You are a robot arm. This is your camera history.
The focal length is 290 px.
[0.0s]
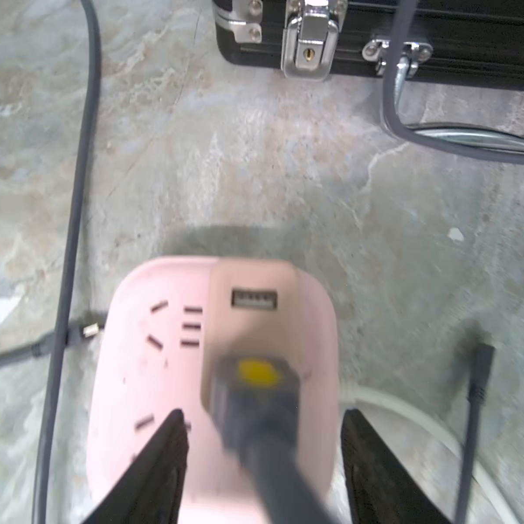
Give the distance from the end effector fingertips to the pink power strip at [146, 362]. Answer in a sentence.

The gap between the jaw tips and the pink power strip at [146, 362] is about 0.055 m.

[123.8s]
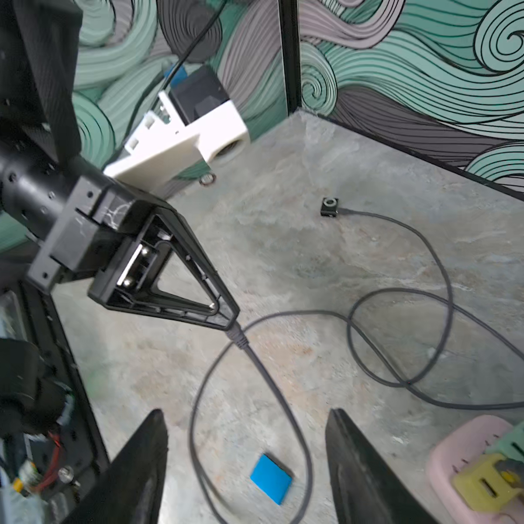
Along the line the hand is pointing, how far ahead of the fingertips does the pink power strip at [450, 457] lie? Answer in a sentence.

For the fingertips to be even with the pink power strip at [450, 457], the arm must advance 0.121 m.

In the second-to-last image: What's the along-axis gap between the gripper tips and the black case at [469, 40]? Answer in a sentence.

Counting only the direction the gripper points, the black case at [469, 40] is ahead of the jaw tips by 0.119 m.

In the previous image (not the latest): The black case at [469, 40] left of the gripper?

Nope

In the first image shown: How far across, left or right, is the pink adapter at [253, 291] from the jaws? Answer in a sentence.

The side-to-side move that centers the gripper on the pink adapter at [253, 291] is 0.003 m left.

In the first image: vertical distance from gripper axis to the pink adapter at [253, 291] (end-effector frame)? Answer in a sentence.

In the end effector frame, the vertical misalignment between the approach axis and the pink adapter at [253, 291] is 0.025 m up.

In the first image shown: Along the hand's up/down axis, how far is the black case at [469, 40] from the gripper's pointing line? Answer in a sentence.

Measured in the wrist cam image, the black case at [469, 40]'s vertical distance from the end effector's aim line is 0.114 m up.

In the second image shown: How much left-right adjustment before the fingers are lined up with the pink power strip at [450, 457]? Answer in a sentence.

The left/right gap between the gripper fingers and the pink power strip at [450, 457] measures 0.209 m right.

